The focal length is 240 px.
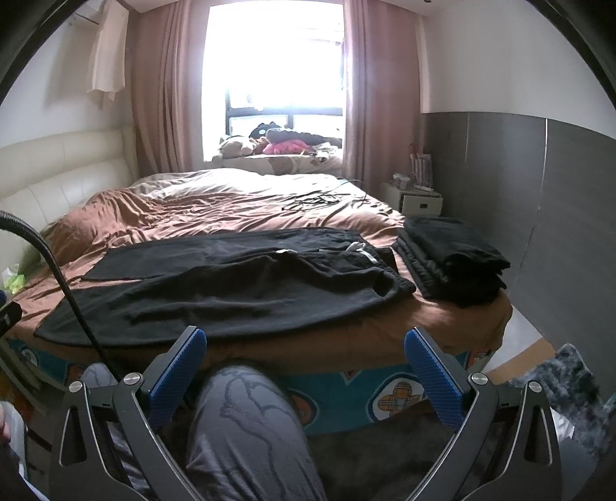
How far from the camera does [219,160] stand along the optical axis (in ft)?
5.67

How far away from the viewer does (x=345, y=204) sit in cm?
102.7

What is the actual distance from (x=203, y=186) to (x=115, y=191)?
1.822ft

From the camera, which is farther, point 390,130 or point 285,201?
point 390,130

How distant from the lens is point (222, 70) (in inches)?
73.70

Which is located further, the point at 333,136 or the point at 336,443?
the point at 333,136

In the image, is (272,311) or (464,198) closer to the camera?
(272,311)

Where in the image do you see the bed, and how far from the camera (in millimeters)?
(216, 216), 958 millimeters

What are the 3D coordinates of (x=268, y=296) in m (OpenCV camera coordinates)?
(-0.079, 0.075, 0.489)

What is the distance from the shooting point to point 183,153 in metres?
1.64

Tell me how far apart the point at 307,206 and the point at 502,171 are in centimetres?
121.0

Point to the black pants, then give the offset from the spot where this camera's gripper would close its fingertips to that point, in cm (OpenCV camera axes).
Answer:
(239, 285), offset (-14.7, 1.9, 37.8)

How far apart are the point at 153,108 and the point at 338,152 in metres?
1.63

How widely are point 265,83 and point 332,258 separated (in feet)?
8.57

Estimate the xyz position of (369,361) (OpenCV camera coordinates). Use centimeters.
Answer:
(11.5, 18.4, 40.2)

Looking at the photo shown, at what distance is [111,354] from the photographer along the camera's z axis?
318 mm

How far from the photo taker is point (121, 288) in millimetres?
489

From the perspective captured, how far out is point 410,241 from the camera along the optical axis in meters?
0.62

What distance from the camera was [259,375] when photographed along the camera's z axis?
33.1cm
